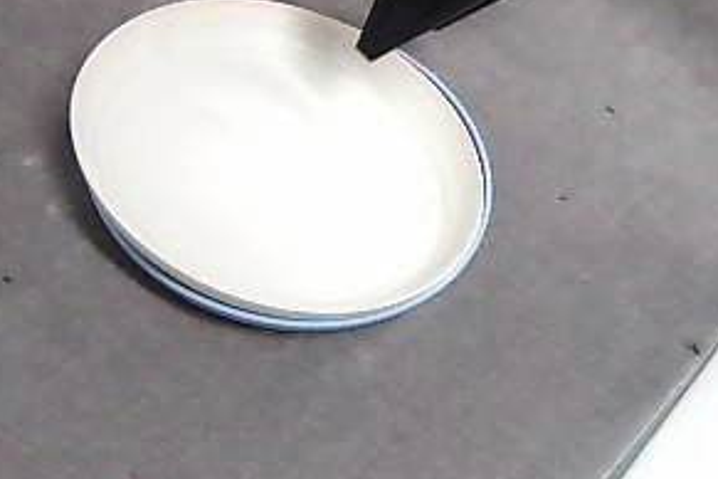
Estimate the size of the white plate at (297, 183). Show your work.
Real size ~ 20.1 cm
Opposite edges: (85, 67), (464, 264)
Size in pixels = sqrt((464 - 85)**2 + (264 - 67)**2) = 427 px
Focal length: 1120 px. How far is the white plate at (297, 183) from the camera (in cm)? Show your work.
Distance from the camera = focal length * real size / size in pixels = 1120 * 20.1 / 427 = 52.7 cm
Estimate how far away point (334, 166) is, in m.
0.567
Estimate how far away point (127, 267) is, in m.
0.517
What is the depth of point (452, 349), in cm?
53.2
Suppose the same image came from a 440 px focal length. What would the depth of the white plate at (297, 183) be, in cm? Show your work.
Distance from the camera = focal length * real size / size in pixels = 440 * 20.1 / 427 = 20.7 cm
